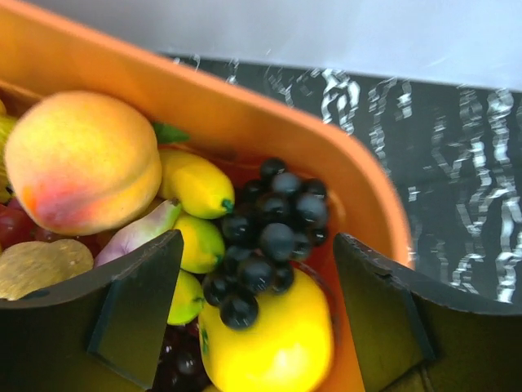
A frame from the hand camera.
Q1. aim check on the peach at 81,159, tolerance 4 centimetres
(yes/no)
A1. No.

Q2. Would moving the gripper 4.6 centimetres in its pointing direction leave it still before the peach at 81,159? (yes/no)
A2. No.

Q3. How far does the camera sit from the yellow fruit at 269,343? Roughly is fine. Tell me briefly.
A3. Close to 15 centimetres.

